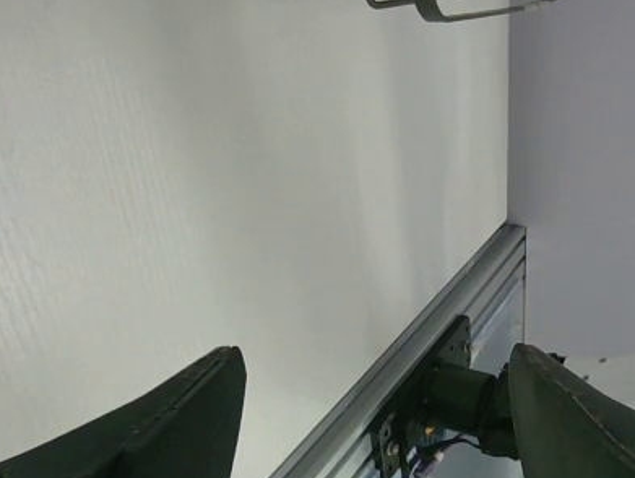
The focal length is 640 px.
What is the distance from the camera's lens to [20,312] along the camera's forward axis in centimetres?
26.3

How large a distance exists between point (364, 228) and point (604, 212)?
416mm

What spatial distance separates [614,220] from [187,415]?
0.75m

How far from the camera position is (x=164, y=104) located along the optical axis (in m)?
0.31

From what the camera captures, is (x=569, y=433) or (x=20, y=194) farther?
(x=20, y=194)

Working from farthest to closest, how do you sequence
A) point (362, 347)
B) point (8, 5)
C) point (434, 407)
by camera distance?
point (434, 407) → point (362, 347) → point (8, 5)

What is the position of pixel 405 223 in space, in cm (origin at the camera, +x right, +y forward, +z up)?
(7.6, 54.2, 1.3)

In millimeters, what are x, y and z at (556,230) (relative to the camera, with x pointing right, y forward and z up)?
(309, 799, 12)

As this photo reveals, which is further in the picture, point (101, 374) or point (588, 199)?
point (588, 199)

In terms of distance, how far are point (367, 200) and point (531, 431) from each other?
36.6 centimetres

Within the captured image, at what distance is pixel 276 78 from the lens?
37.4 centimetres

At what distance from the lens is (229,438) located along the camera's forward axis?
13.7 centimetres

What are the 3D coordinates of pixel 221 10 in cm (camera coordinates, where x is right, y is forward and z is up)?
(-4.8, 33.2, 11.4)

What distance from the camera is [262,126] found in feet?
1.22

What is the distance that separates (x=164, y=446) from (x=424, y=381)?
1.720ft

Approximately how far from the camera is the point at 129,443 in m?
0.09

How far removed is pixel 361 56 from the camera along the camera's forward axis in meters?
0.45

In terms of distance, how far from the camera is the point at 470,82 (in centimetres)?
61.1

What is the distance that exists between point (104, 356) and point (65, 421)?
1.29 inches

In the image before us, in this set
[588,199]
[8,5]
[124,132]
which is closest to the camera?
[8,5]

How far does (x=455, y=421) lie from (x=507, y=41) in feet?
1.33

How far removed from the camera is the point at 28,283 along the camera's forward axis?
0.27m

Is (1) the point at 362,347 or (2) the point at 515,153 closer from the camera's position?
(1) the point at 362,347
